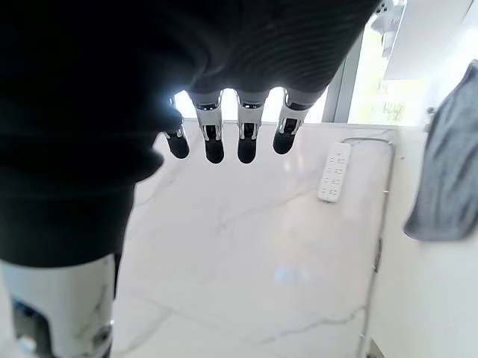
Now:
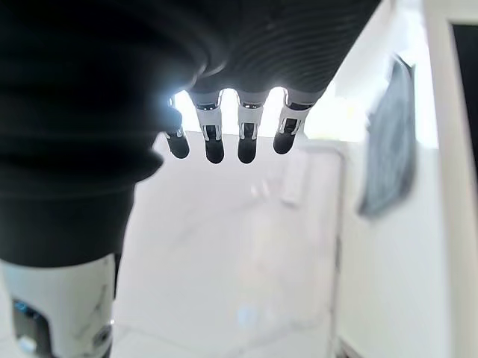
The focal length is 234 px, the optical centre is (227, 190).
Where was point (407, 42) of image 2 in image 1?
out of view
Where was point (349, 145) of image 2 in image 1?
[402, 135]
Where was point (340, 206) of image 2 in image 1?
[385, 204]
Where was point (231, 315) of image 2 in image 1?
[264, 308]
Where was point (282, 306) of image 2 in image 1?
[315, 305]
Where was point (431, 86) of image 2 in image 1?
out of view
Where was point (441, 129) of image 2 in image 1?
out of view
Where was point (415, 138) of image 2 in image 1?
out of view
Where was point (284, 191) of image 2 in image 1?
[321, 186]
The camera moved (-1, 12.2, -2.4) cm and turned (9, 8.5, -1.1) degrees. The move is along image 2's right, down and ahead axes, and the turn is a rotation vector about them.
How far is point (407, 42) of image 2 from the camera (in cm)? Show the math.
Match in image 1: out of view, so can't triangulate
Depth ≈ 46.2 cm
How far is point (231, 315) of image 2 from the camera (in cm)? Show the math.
Match in image 1: (264, 308)
Lens distortion: small
Corrected for the turn = (264, 308) rotated by (-9, -8.5, 1.1) degrees = (228, 357)
Shift in y = 357 - 315 = 42 px
Pixels from centre = 357 - 190 = 167 px
Depth = (focal length · move down - pixels from centre · move ahead) / shift = (234 · 12.2 - 167 · (-2.4)) / 42 = (2854.8 - (-400.8)) / 42 = 3255.6 / 42 = 77.5 cm
